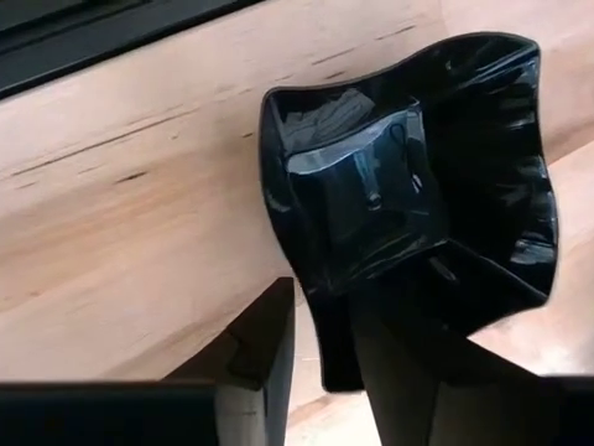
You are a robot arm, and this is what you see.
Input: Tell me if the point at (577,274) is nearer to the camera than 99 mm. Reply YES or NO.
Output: NO
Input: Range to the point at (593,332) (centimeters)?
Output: 19.7 cm
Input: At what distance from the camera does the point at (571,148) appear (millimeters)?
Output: 169 mm
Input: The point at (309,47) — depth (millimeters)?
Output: 126 mm
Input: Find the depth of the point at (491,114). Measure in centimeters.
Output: 11.7 cm
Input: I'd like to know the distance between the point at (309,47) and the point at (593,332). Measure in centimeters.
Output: 19.2 cm
